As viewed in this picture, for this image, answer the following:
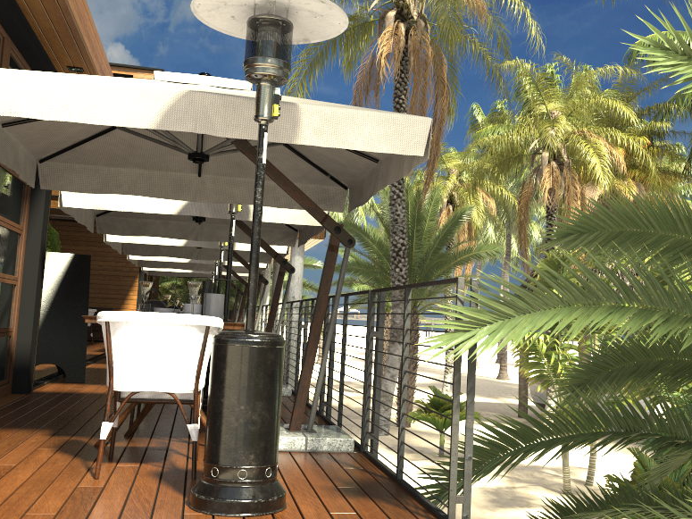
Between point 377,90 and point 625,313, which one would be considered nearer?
point 625,313

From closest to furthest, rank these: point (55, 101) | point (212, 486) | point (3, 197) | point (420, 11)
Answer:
point (212, 486), point (55, 101), point (3, 197), point (420, 11)

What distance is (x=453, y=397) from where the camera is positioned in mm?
3184

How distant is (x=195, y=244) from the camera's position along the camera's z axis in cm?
1051

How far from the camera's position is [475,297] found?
10.6 feet

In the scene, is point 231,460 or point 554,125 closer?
point 231,460

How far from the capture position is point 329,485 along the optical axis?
12.6ft

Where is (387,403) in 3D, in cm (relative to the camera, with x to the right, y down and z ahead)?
(97, 331, 1832)

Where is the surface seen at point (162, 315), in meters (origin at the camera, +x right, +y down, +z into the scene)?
(-0.87, 0.27, 3.81)

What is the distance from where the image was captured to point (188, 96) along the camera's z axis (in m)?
3.90

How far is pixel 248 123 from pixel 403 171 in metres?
1.11

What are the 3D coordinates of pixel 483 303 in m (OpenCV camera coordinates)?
(0.56, 0.18, 3.18)

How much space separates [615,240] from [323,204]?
2.71 m

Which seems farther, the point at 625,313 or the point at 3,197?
the point at 3,197

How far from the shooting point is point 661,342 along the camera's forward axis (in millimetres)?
4625

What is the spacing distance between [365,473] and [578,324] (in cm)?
166

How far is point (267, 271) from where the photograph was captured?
107 ft

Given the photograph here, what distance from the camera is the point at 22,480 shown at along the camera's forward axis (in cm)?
370

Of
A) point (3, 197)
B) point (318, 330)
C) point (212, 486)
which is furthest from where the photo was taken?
point (3, 197)

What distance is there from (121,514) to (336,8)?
7.41ft

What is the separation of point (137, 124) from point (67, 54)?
361 centimetres

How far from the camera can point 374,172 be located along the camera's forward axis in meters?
5.50

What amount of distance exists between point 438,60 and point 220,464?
16384mm
